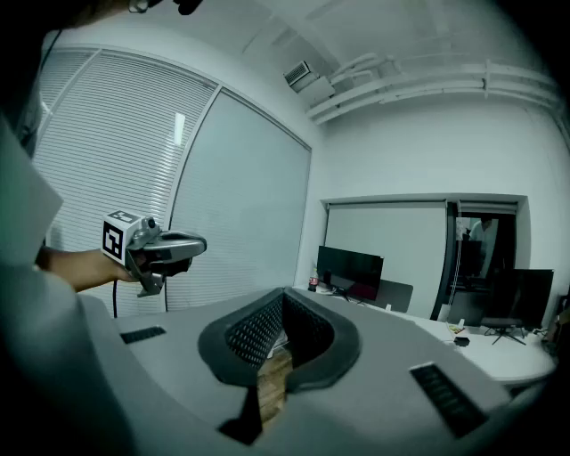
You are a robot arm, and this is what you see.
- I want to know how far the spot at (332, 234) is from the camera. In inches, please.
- approximately 64.6 inches
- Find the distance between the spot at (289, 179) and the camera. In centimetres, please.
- approximately 133.7 centimetres
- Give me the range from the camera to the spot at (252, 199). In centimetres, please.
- approximately 105.9 centimetres
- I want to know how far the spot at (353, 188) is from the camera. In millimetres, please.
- approximately 1376 millimetres
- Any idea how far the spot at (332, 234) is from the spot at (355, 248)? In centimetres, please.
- approximately 34.8 centimetres
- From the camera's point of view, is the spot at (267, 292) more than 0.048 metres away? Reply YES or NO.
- YES
